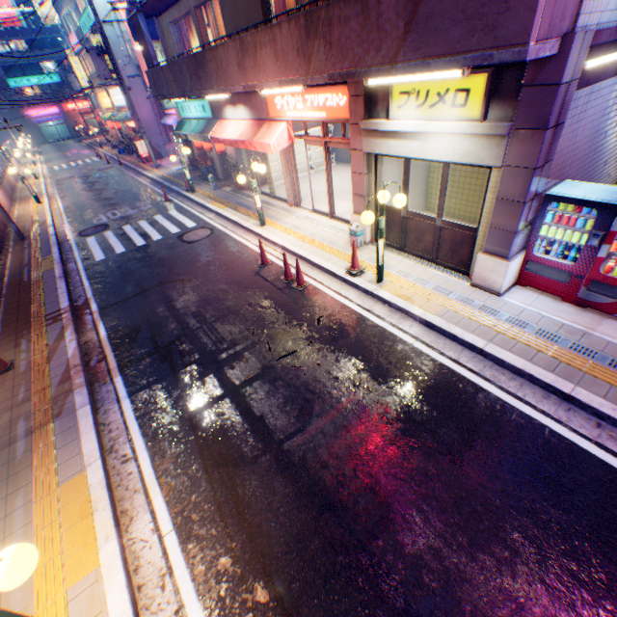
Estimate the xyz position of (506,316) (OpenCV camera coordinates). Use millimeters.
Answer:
(4039, 167, 6289)

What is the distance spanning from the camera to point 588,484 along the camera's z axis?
157 inches

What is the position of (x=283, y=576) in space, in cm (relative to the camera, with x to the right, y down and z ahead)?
(-29, 318, 366)

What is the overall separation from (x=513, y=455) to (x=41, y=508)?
6797 mm

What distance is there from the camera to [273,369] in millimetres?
6254

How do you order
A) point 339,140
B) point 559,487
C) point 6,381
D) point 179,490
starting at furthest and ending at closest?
1. point 339,140
2. point 6,381
3. point 179,490
4. point 559,487

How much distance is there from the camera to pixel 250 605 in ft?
11.5

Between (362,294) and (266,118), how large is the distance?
7.64m

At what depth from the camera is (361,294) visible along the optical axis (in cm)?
786

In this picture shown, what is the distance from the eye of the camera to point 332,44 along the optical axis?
20.4 ft

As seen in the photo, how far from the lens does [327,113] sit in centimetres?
848

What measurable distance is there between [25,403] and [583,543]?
9.17 metres

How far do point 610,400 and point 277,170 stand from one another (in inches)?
608

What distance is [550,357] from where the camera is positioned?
5.37 metres

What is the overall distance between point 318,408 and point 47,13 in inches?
3283

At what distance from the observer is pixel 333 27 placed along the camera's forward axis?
6.02 metres

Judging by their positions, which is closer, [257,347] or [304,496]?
[304,496]

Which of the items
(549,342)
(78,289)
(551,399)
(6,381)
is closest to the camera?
(551,399)

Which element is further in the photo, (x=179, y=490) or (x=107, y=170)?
(x=107, y=170)

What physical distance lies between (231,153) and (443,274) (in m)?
13.0

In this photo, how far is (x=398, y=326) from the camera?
6.77 meters

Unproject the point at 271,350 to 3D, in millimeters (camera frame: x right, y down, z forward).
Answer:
(-806, 911, 6699)

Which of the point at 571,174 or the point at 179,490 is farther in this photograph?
the point at 571,174
